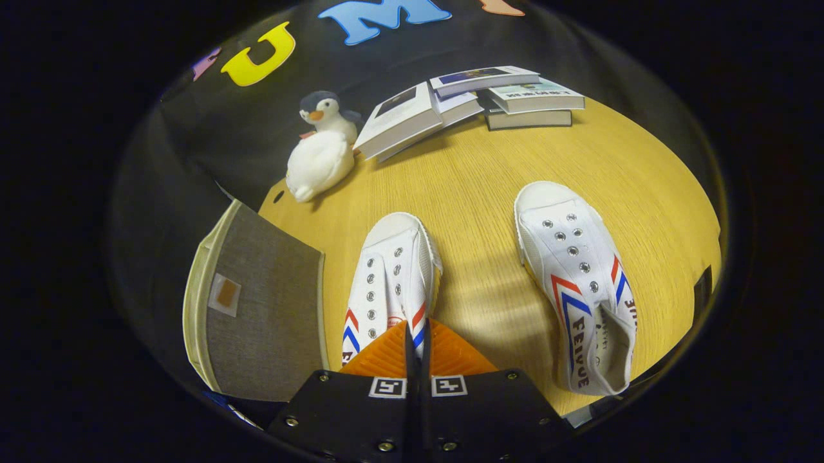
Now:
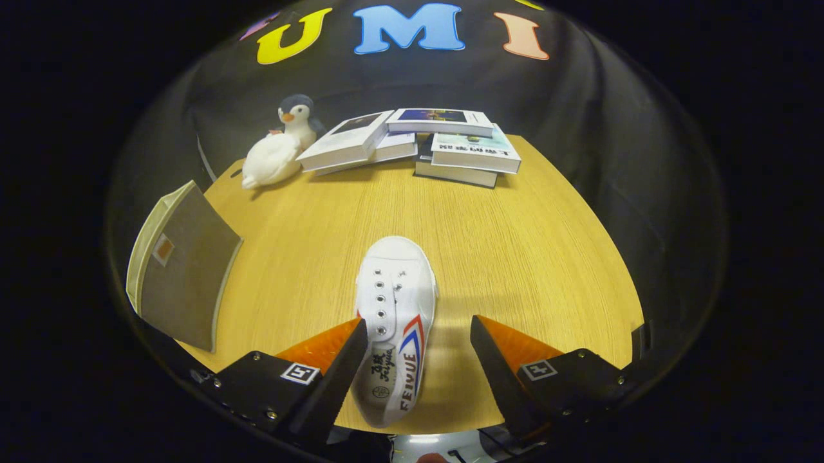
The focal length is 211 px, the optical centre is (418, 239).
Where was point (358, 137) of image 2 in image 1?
[415, 106]
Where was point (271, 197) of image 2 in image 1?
[337, 199]
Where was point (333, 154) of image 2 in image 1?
[398, 128]
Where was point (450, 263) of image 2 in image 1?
[590, 200]
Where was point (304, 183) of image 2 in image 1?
[369, 173]
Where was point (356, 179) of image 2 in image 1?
[430, 150]
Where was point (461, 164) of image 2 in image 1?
[535, 108]
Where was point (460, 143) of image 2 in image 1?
[522, 91]
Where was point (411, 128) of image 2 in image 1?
[461, 88]
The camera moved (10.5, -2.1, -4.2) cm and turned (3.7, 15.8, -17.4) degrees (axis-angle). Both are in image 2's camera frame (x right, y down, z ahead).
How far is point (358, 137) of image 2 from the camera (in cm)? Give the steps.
Match in image 1: (415, 106)
Lens distortion: too large to triangulate
Estimated depth ≈ 36.5 cm
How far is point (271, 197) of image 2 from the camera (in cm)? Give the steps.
Match in image 1: (337, 199)
Lens distortion: too large to triangulate
Estimated depth ≈ 40.6 cm
